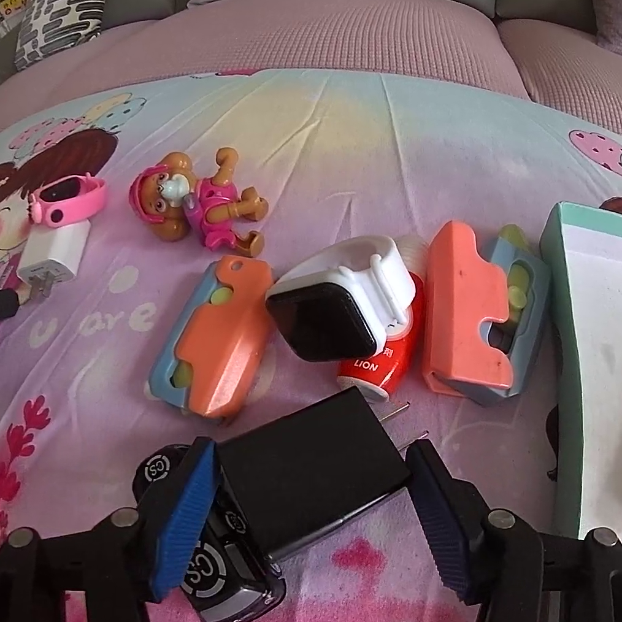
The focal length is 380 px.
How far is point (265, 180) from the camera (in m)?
0.20
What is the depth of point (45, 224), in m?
0.18
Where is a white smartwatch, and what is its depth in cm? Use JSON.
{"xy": [334, 307], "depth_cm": 11.6}
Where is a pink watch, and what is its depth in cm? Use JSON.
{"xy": [68, 201], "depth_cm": 17.7}
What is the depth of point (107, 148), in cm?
24.9
